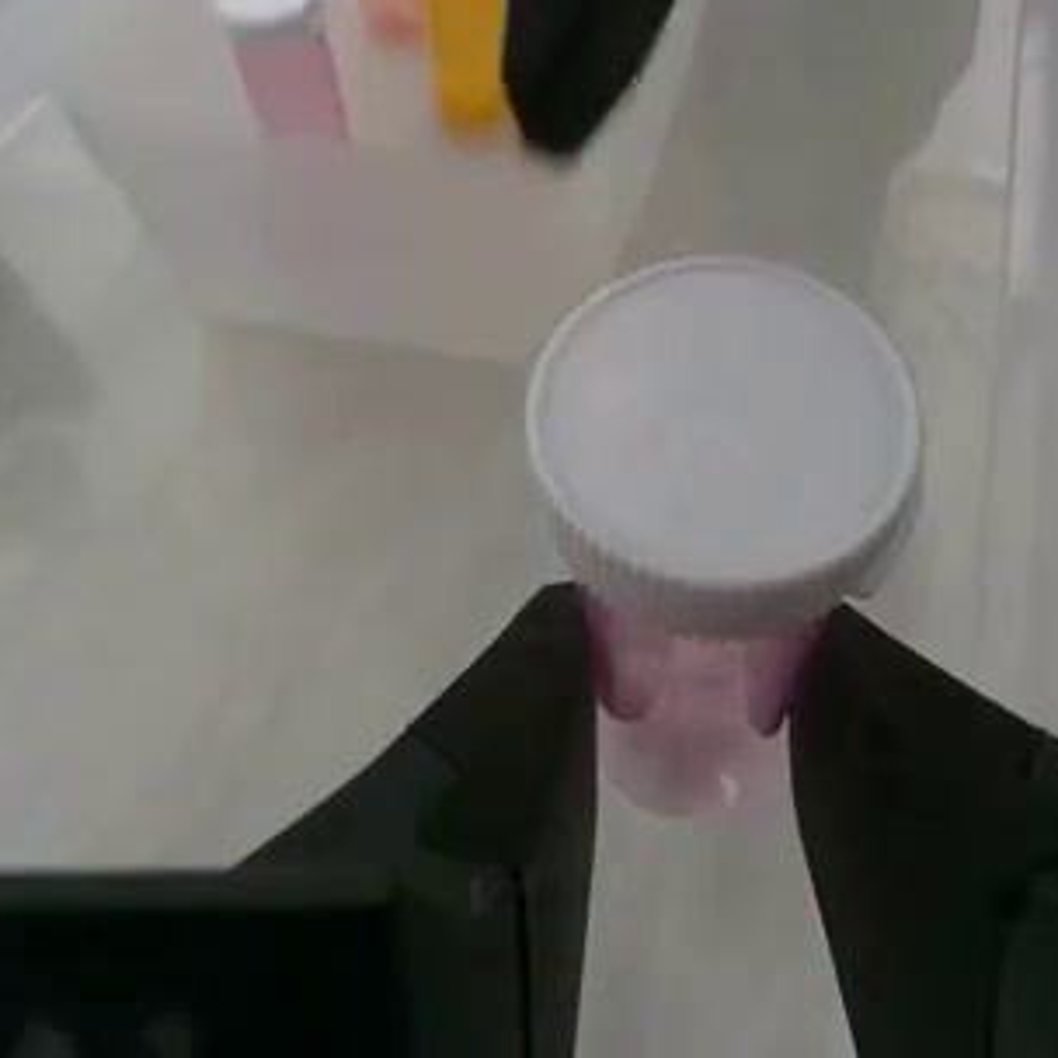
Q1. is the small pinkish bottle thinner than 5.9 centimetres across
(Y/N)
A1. Y

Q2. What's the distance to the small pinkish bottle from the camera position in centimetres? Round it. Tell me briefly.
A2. The estimated depth of the small pinkish bottle from the camera is 7 centimetres.

